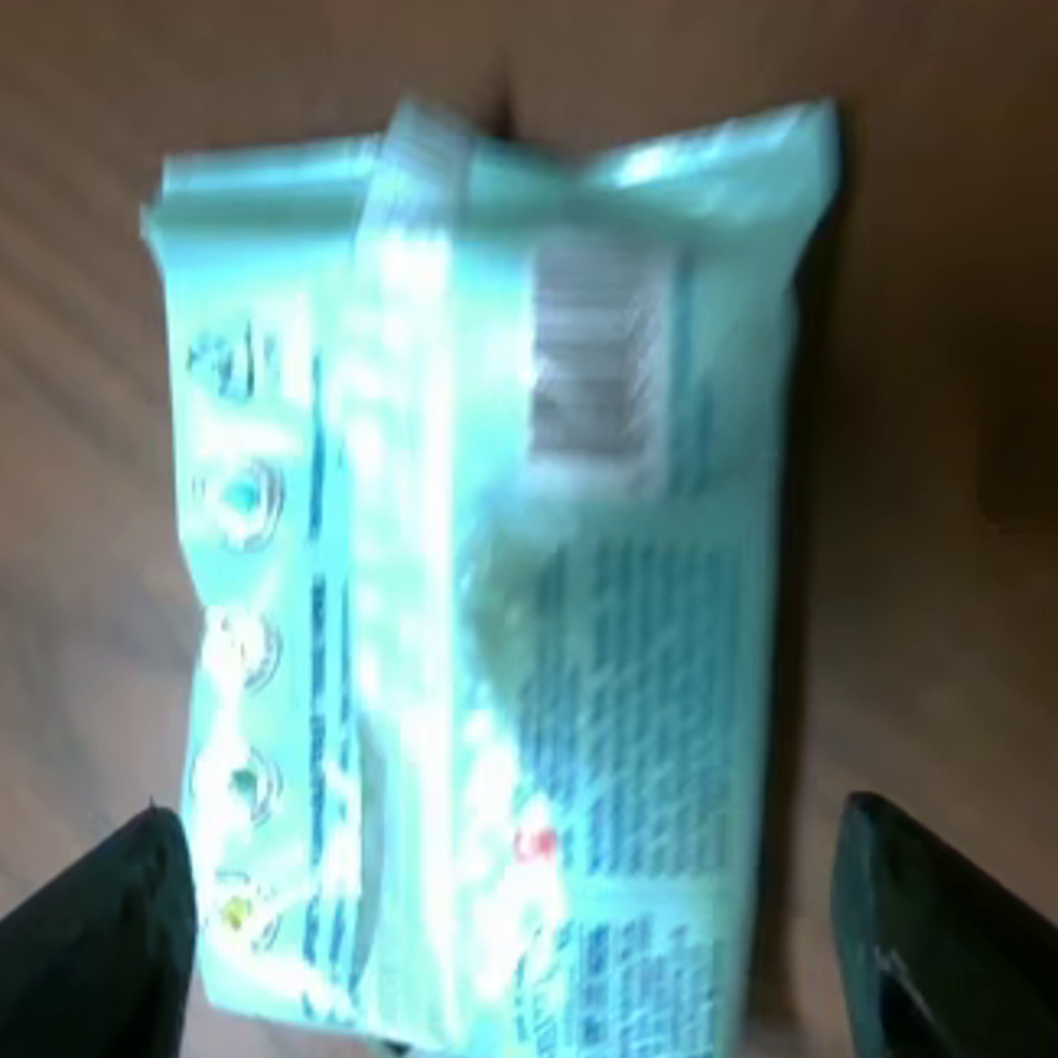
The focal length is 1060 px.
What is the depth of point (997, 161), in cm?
12.0
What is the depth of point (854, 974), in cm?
8.0
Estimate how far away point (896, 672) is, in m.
0.134
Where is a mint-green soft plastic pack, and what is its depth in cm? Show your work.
Pixel: (480, 320)
Edges: (203, 600), (773, 600)
Size in the image = 773 − 203 = 570 px
True size ≈ 7.1 cm
Distance = focal length × true size / size in the image = 1060 × 7.1 / 570 = 13.2 cm
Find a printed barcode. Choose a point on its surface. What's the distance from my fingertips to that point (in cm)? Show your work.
Where the fingertips would meet: pixel (492, 897), depth ≈ 9.5 cm
Printed barcode: pixel (603, 281), depth ≈ 12.0 cm
Forward = object depth − fingertip depth = 12.0 − 9.5 = 2.5 cm
Right of the fingertips ≈ 1.3 cm
Down from the fingertips ≈ -6.1 cm
Distance = √(forward² + right² + down²) = √(2.5² + 1.3² + (-6.1)²) = 6.7 cm
